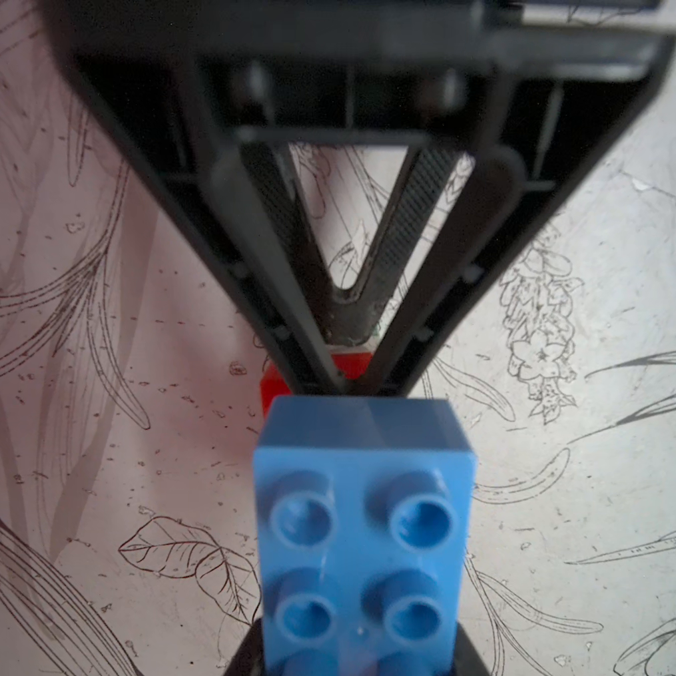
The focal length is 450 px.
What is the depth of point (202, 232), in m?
0.06
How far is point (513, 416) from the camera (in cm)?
17.3
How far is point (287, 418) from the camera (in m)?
0.07
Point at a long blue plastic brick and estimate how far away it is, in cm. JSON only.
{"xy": [363, 464], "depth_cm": 6.1}
